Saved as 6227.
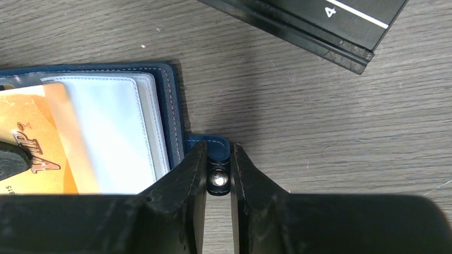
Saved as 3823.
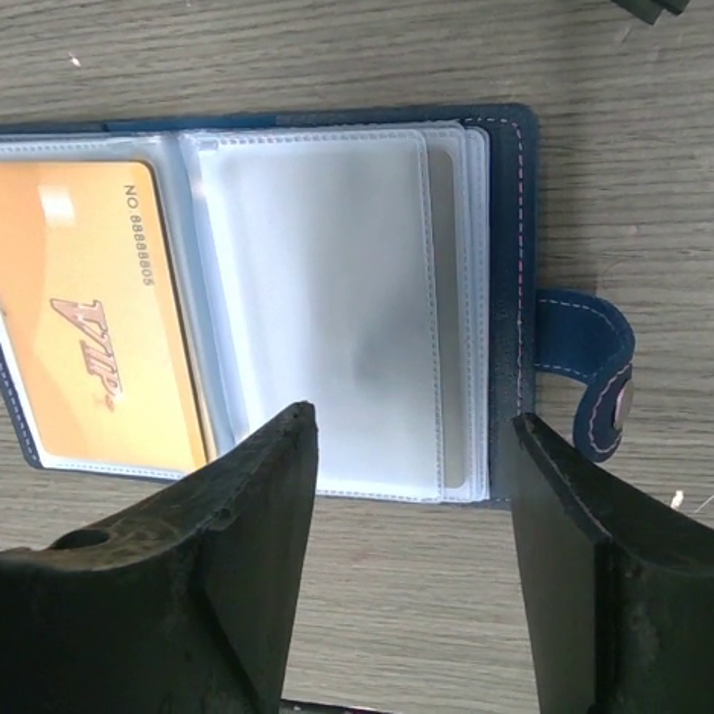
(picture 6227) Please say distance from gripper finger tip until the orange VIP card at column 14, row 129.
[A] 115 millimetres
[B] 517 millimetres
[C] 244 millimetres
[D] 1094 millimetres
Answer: A
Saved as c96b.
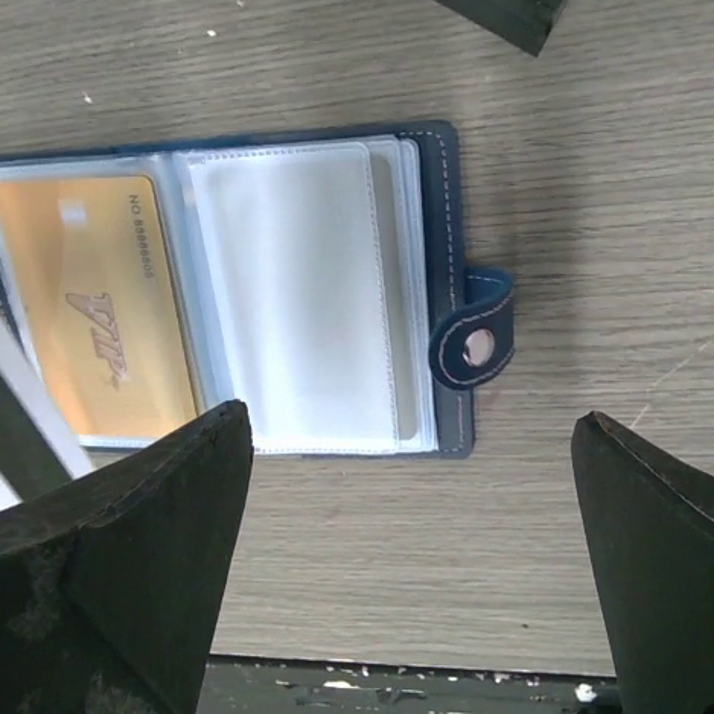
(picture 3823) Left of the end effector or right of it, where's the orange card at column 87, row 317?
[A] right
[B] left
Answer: B
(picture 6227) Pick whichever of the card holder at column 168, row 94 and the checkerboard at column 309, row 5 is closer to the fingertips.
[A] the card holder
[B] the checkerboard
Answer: A
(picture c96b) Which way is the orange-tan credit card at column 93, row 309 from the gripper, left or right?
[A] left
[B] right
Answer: A
